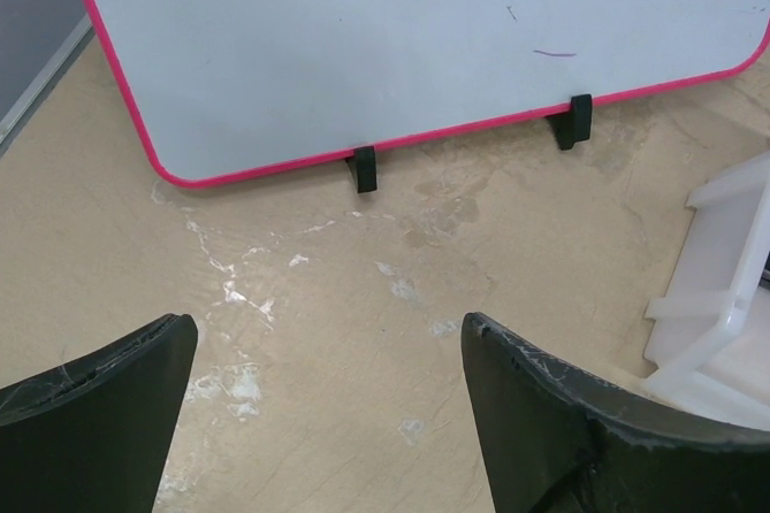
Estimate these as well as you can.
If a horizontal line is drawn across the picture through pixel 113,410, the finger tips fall above it.
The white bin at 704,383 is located 265 millimeters from the end effector's fingertips.
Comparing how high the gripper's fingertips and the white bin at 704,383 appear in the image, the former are higher.
